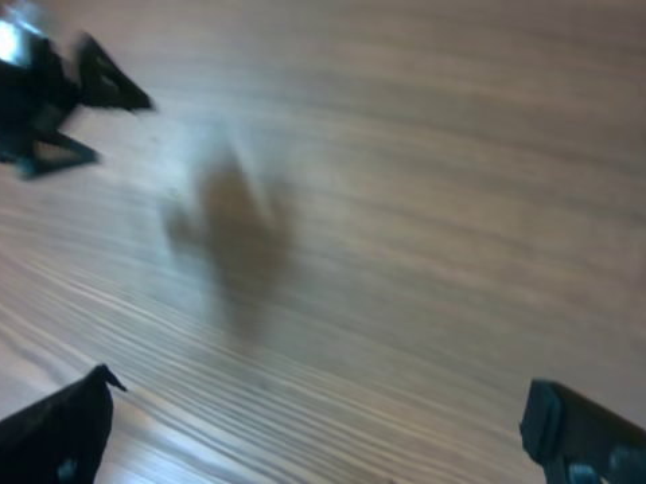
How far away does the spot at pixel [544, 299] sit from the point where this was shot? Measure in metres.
0.413 m
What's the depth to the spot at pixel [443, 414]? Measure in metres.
0.410 m
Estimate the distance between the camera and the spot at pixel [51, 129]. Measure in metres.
0.354 m
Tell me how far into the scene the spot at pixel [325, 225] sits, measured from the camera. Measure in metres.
0.483 m
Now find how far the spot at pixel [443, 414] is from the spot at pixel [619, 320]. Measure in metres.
0.182 m
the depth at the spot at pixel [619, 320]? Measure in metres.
0.393 m
